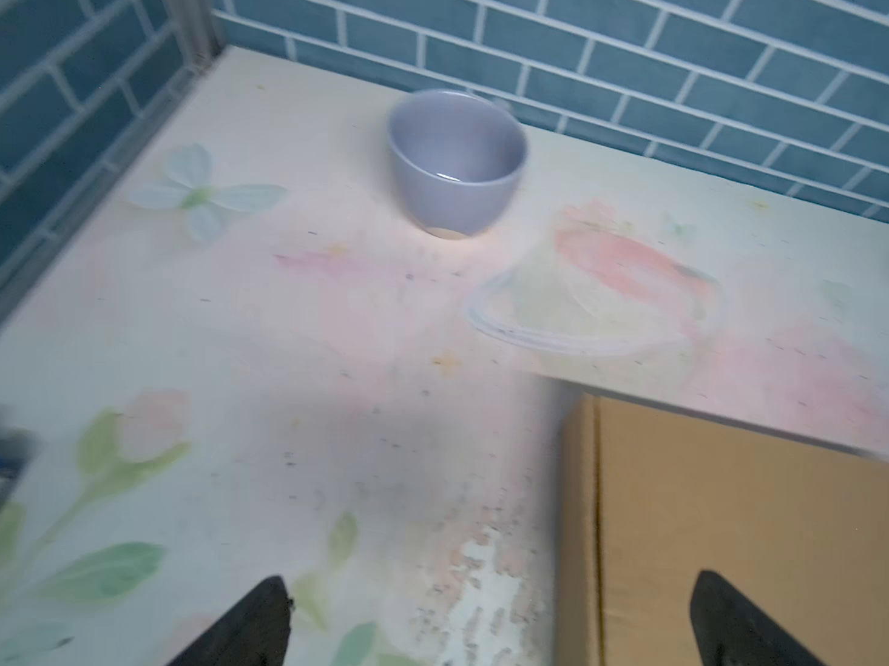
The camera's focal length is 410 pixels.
Question: Give the horizontal offset in the image from the fingertips to the box at (840, 538). A rough figure will do.
Answer: right 0.21 m

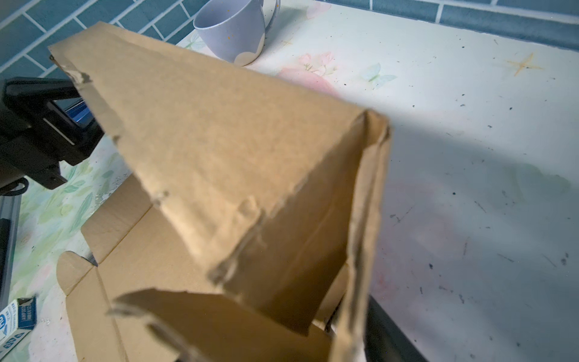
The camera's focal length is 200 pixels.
Question: Give the horizontal offset in the image from the fingertips to the box at (256, 160). A rough figure will do.
Answer: left 0.01 m

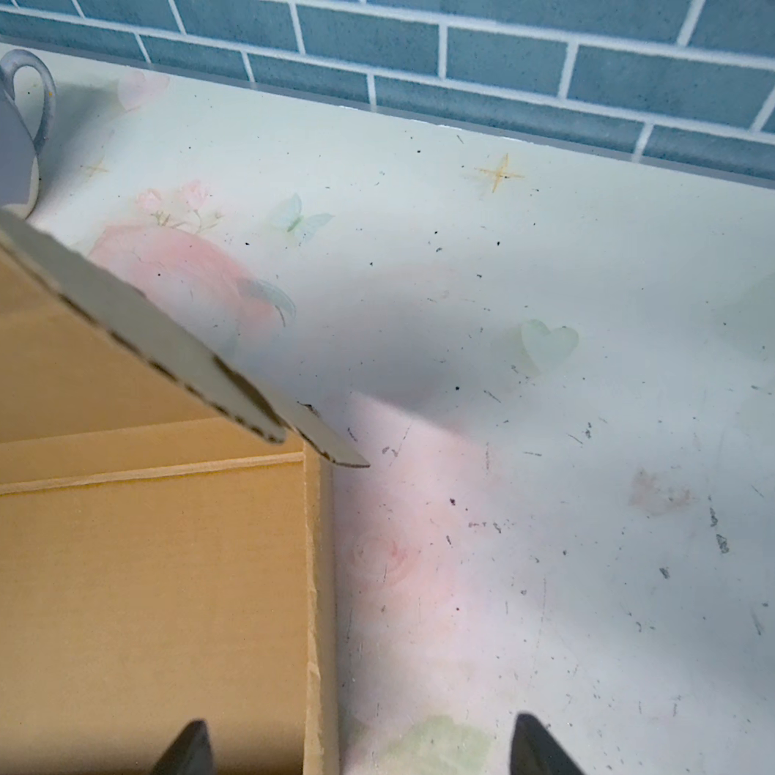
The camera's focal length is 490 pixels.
Question: Give the horizontal offset in the image from the fingertips to the box at (50, 581). A rough figure will do.
Answer: left 0.18 m

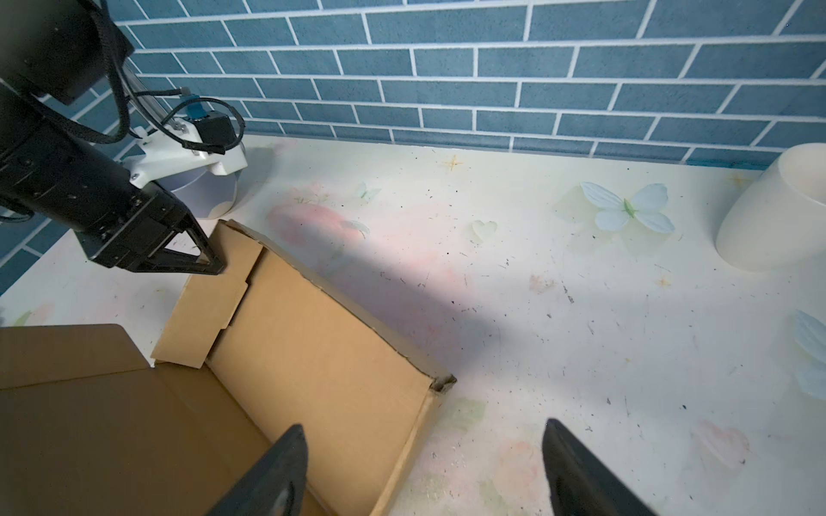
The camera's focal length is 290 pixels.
Question: Give the horizontal offset in the image from the fingertips to the box at (282, 366). A rough figure will do.
Answer: left 0.14 m

